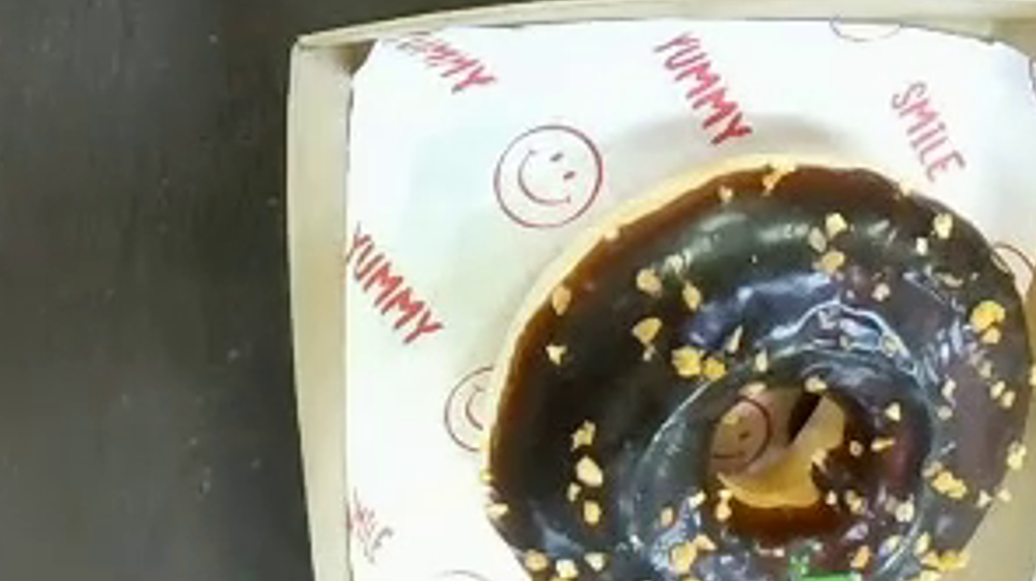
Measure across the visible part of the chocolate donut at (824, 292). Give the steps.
Real size ≈ 9.2 cm
Edge pixels: (490, 510), (1021, 311)
Size in the image = √((1021 − 490)² + (510 − 311)²) = 567 px
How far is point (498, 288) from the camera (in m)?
0.21
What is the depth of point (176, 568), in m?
0.23
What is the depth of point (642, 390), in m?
0.19
